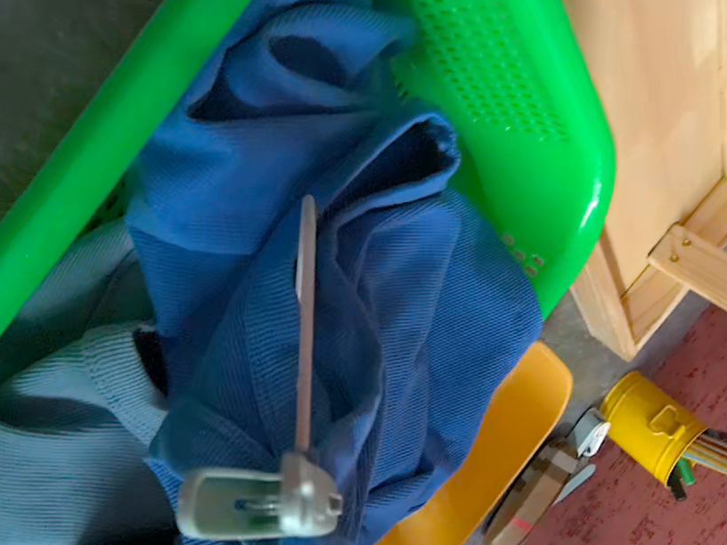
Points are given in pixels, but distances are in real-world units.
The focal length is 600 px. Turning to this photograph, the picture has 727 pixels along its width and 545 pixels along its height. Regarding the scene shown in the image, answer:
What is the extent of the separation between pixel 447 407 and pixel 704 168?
42.5 cm

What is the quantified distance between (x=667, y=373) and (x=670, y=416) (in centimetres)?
18.6

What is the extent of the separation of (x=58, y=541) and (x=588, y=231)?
0.988ft

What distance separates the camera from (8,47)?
0.24m

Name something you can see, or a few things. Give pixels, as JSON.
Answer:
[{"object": "pale pin", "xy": [259, 504]}]

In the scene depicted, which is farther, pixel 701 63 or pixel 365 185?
pixel 701 63

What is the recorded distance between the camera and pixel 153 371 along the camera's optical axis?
0.817 ft

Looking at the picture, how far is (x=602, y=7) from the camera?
0.39m

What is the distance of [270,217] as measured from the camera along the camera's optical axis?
231 mm

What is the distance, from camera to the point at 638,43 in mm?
432

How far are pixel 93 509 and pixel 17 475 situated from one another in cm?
3.2

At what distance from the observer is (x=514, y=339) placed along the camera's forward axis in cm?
35.4

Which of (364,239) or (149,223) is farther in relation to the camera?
(364,239)

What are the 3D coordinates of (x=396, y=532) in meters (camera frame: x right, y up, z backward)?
(0.035, -0.234, -0.570)

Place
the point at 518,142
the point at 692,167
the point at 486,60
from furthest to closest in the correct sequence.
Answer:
1. the point at 692,167
2. the point at 518,142
3. the point at 486,60

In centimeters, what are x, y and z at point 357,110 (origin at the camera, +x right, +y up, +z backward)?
(-0.1, 6.2, -25.1)

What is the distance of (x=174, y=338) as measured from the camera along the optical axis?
25.6 cm

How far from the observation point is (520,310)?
1.156 feet
